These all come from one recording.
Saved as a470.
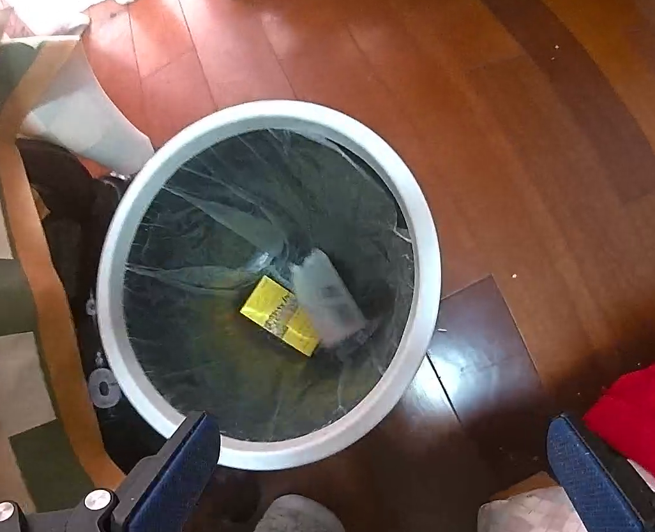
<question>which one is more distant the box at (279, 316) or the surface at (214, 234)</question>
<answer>The box at (279, 316)</answer>
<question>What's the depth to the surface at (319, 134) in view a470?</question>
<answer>About 25.8 centimetres</answer>
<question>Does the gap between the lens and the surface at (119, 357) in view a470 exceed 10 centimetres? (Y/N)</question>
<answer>Y</answer>
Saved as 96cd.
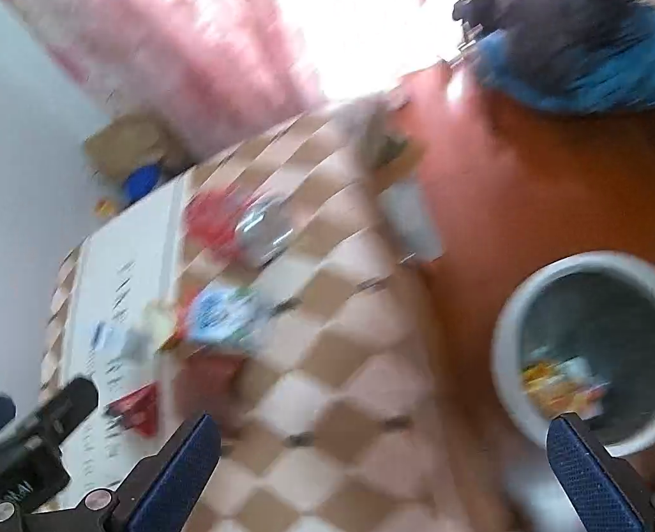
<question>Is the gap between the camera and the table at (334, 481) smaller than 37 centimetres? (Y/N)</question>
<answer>Y</answer>
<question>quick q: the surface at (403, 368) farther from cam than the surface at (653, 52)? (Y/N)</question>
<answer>N</answer>
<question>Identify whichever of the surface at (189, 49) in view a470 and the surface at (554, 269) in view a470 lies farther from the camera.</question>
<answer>The surface at (189, 49) in view a470</answer>
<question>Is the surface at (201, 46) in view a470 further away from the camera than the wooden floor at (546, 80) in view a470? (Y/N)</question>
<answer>Y</answer>
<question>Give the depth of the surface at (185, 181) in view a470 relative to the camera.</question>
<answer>About 29.7 centimetres</answer>
